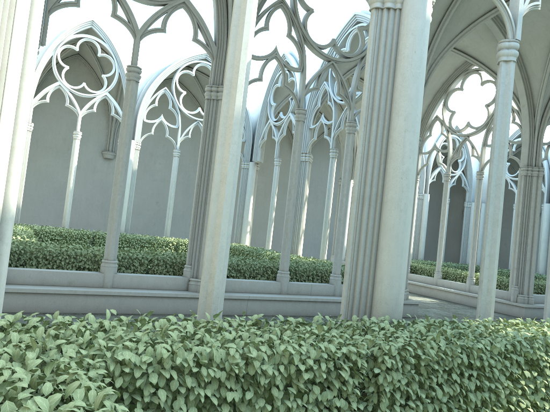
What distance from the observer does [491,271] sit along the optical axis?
5355 millimetres

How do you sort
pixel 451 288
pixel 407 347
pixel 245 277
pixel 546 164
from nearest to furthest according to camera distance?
pixel 407 347 → pixel 245 277 → pixel 451 288 → pixel 546 164

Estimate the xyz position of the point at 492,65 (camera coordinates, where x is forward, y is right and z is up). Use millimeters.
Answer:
(13547, 6194, 3995)

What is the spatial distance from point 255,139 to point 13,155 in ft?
48.8

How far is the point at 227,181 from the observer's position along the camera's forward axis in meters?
3.79

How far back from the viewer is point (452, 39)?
427 inches

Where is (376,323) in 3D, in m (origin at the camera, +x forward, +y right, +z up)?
(4.07, 0.87, -1.00)

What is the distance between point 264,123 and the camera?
17748 millimetres

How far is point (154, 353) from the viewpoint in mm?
2595

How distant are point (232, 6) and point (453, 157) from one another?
993 centimetres

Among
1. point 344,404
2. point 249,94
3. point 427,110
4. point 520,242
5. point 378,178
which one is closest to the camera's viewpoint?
point 344,404

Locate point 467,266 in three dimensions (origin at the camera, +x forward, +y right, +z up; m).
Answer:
(22.74, 9.17, -2.88)

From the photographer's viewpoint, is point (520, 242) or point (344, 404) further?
point (520, 242)

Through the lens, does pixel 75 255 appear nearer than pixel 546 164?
Yes

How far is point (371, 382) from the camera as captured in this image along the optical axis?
3.30m

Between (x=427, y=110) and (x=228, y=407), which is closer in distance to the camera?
(x=228, y=407)

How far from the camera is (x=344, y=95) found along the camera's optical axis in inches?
403

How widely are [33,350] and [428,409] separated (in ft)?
8.66

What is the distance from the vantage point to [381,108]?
4.50 m

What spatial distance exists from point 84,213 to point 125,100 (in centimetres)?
1285

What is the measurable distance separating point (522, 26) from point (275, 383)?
1257 centimetres

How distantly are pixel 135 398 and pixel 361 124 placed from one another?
3131 mm

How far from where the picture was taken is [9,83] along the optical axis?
3009mm
